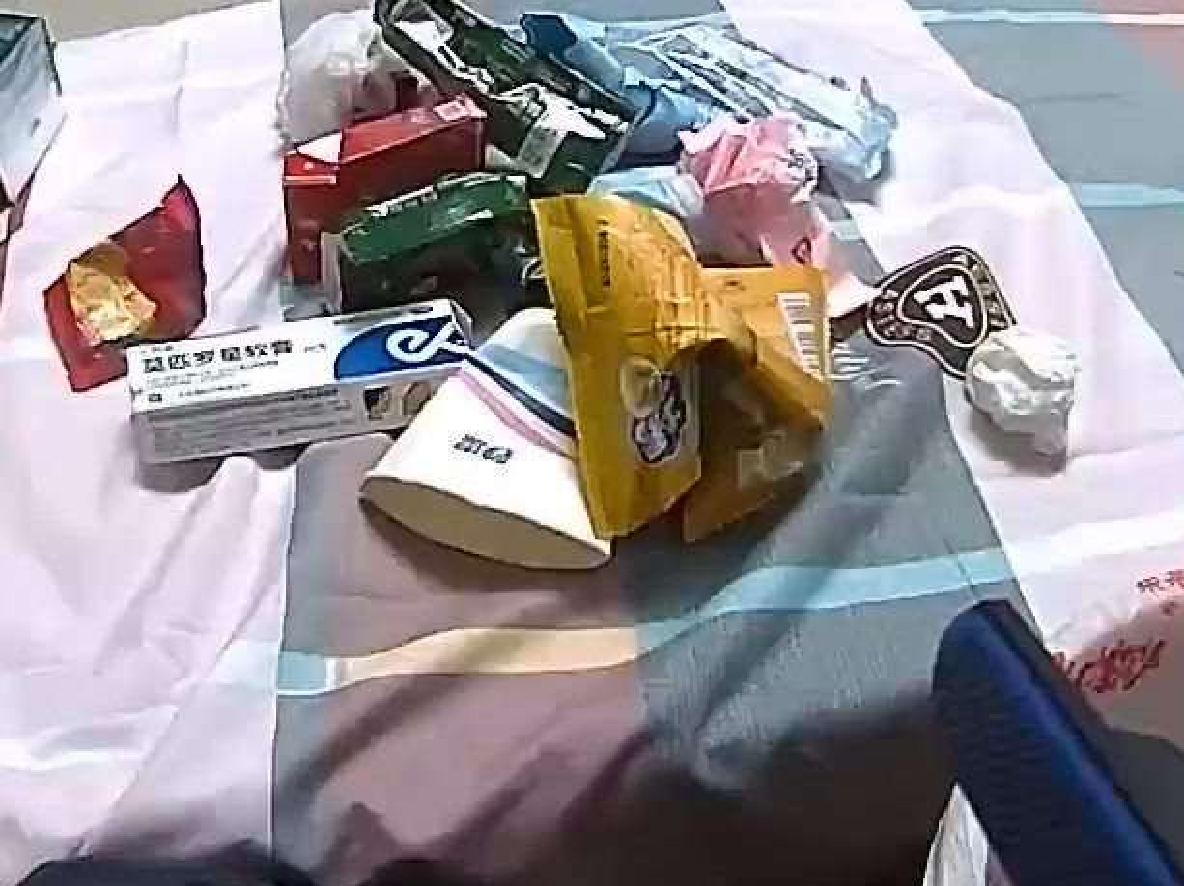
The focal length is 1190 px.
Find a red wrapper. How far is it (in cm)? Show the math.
Pixel: (130, 280)
Endpoints: (56, 349), (201, 246)
Span in the image = √((201 − 56)² + (349 − 246)²) = 178 px
True span ≈ 8.0 cm
Distance = focal length × true span ÷ span in the image = 1190 × 8.0 ÷ 178 = 53.5 cm
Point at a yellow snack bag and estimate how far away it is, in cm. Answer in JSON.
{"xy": [657, 375], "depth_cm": 37.4}
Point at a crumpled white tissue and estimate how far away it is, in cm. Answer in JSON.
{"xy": [1024, 381], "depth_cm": 43.1}
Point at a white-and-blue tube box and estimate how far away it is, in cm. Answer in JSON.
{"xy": [281, 375], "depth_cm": 45.3}
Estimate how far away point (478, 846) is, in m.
0.341
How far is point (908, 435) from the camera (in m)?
0.443
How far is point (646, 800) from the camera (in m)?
0.350
